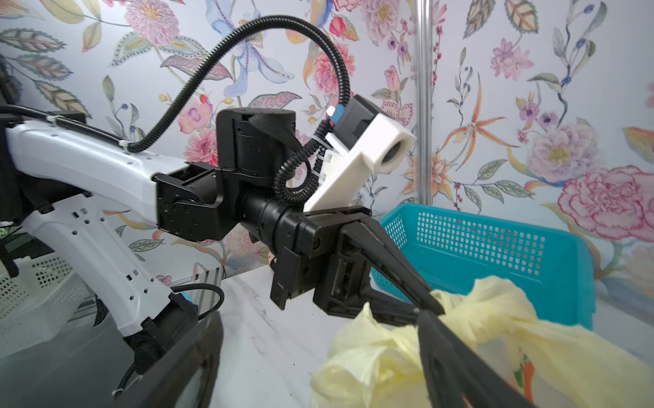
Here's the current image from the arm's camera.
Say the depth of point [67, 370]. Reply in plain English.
It's 0.467 m away.

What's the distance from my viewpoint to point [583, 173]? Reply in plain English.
That's 0.445 m.

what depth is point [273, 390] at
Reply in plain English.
Approximately 0.371 m.

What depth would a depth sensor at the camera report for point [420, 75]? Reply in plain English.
It's 0.733 m away.

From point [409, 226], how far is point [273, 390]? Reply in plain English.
About 0.481 m.

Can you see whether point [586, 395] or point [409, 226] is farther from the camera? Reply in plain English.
That's point [409, 226].

